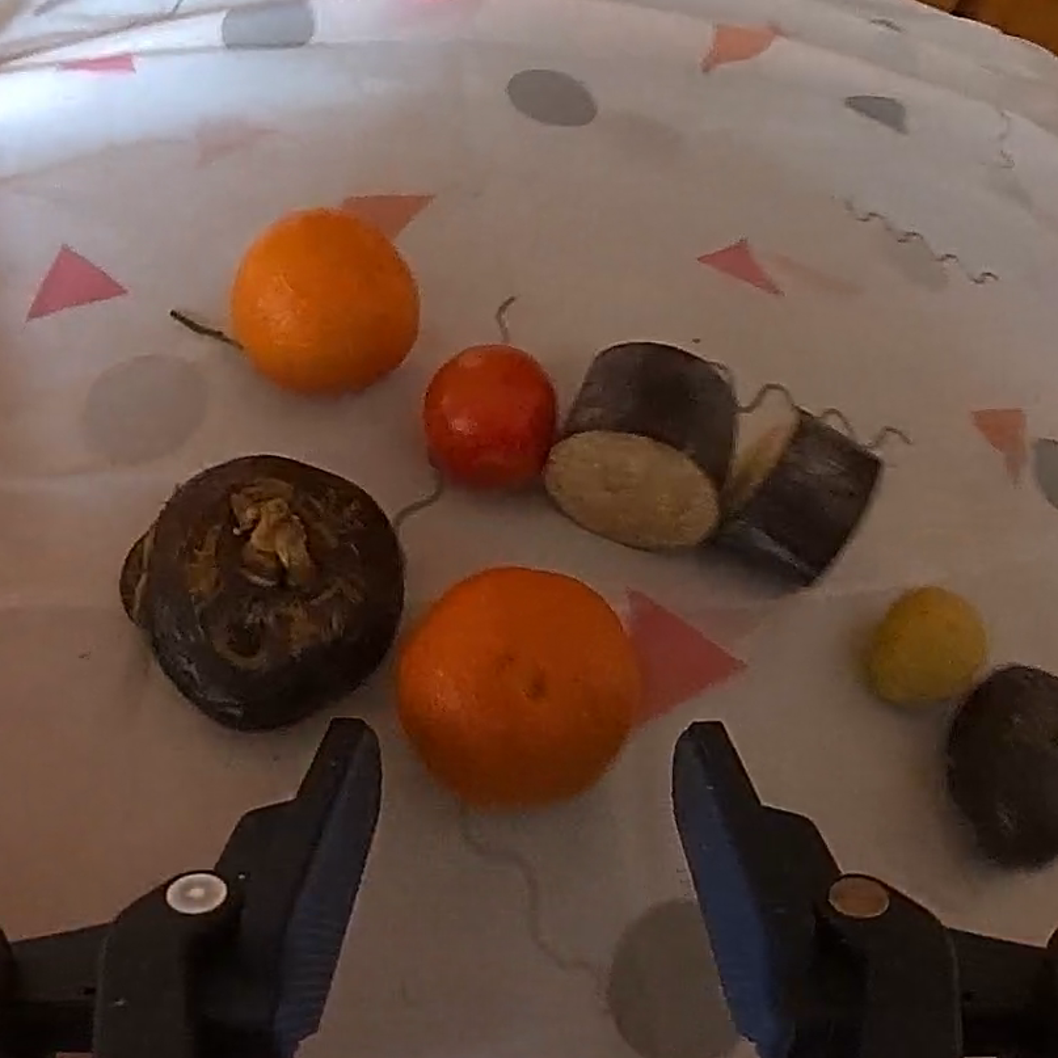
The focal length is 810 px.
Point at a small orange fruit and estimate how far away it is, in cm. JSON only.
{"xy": [518, 677], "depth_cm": 11.5}
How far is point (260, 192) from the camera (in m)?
0.200
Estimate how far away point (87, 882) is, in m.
0.113
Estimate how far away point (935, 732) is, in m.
0.158
